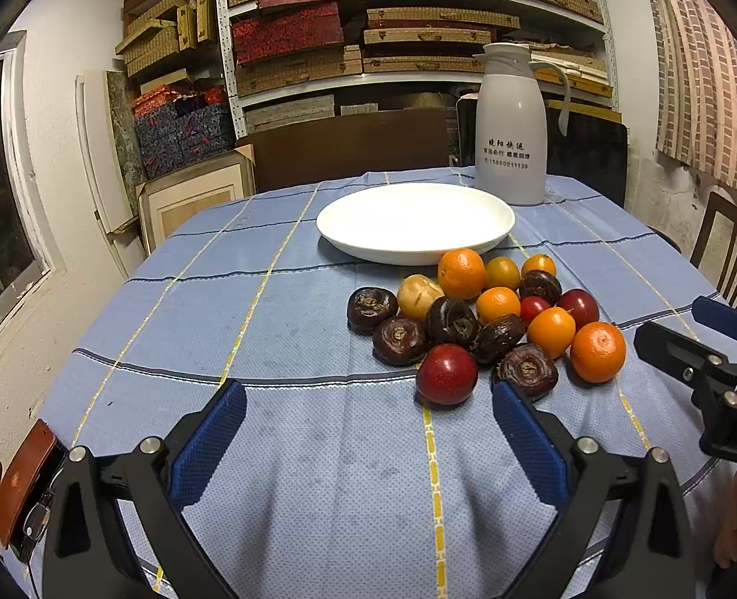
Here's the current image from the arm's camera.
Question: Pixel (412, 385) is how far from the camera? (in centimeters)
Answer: around 20.2 centimeters

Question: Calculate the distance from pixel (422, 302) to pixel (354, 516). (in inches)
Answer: around 6.2 inches

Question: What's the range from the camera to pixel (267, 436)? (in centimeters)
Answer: around 17.7 centimeters

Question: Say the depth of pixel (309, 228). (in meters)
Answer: around 0.453 meters

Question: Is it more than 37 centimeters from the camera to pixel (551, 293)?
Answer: nope

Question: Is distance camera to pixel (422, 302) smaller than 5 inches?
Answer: nope

